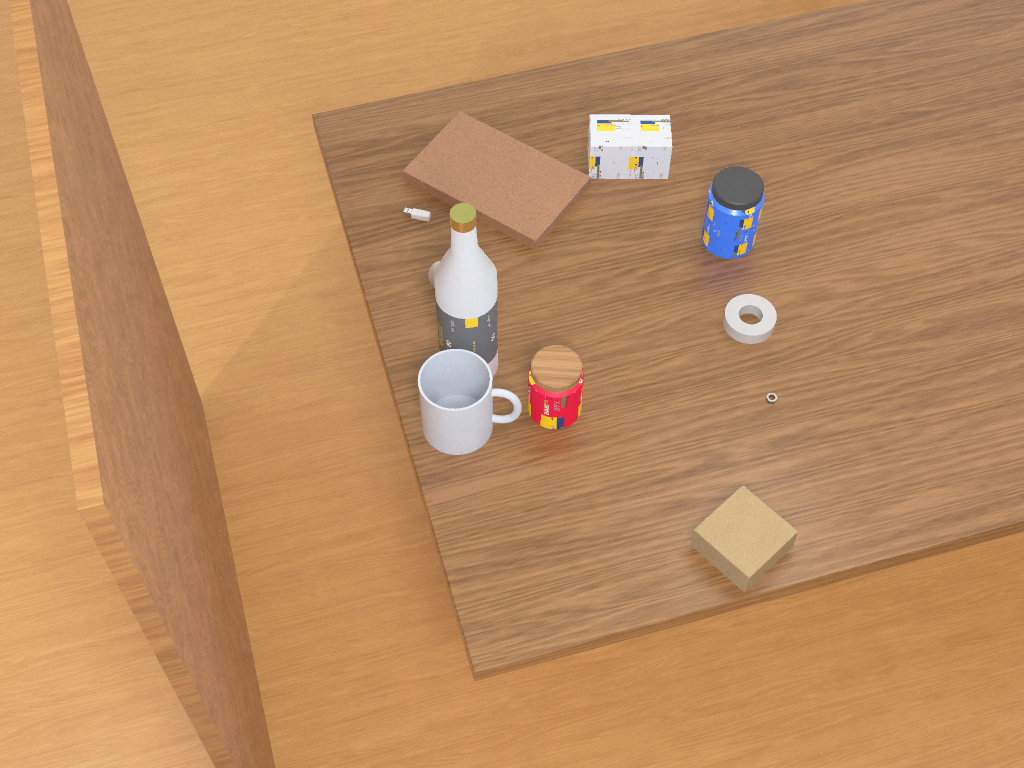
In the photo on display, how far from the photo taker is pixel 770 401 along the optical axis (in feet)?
5.941

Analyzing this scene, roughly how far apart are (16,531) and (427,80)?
4.285 feet

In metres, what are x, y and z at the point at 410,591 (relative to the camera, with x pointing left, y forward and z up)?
(0.174, 2.423, -0.356)

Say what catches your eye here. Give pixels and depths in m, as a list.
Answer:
- plug (417, 214): 1.976 m
- box (497, 179): 2.000 m

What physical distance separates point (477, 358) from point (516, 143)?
1.447ft

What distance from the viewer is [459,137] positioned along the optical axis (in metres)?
2.044

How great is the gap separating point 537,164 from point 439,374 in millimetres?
409

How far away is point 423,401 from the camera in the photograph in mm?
1709

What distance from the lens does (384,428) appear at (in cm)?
260.5

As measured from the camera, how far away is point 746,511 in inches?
66.31

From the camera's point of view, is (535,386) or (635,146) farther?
(635,146)

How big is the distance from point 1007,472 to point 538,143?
0.801 metres

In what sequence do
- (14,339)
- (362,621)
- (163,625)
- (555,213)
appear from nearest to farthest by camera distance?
(163,625) → (555,213) → (362,621) → (14,339)

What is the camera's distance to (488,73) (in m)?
3.112

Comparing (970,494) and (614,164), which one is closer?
(970,494)

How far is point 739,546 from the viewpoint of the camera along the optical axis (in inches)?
65.29

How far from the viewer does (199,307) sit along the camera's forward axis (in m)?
2.758

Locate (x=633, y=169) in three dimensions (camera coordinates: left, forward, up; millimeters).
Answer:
(-173, 2010, 305)
